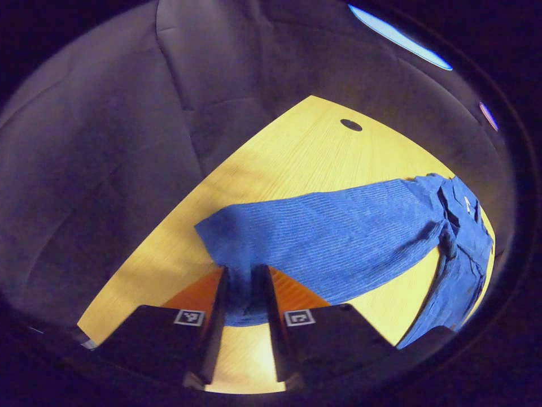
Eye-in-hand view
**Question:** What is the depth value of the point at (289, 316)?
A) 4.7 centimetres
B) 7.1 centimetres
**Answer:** B) 7.1 centimetres

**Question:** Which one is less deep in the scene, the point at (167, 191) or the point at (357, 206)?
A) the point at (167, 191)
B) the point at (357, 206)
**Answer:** B) the point at (357, 206)

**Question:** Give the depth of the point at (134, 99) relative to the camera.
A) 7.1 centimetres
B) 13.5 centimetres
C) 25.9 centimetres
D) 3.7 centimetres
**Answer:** C) 25.9 centimetres

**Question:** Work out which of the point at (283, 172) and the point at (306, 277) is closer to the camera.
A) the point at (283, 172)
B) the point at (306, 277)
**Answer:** B) the point at (306, 277)

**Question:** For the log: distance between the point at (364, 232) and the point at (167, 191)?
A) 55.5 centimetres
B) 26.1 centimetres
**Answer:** A) 55.5 centimetres

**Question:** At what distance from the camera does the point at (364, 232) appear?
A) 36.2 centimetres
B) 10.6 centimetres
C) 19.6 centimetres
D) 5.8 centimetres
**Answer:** C) 19.6 centimetres

